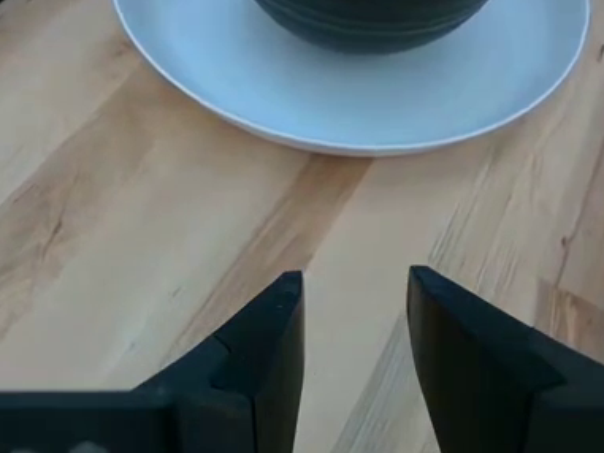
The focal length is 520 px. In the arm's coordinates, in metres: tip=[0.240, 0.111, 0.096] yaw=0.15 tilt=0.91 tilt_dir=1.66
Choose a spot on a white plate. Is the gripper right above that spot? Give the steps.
White plate: pixel (370, 106)
Where the gripper would land: (314, 392)
Gap right in the picture ≈ 0.028 m
Gap up in the picture ≈ 0.133 m
Picture right, in the arm's axes = (cos(yaw), sin(yaw)) = (cos(0.15), sin(0.15)) = (0.989, 0.149)
Picture up, in the arm's axes = (-sin(yaw), cos(yaw)) = (-0.149, 0.989)
Move = gap right × picture right + gap up × picture up = 0.028 × (0.989, 0.149) + 0.133 × (-0.149, 0.989) = (0.008, 0.136) m
Goal = tip + move = (0.240, 0.111) + (0.008, 0.136) = (0.248, 0.247) m
Length of the move = √(0.008² + 0.136²) = 0.136 m
Lined up (within 0.02 m)? 0.136 ≥ 0.02, so no
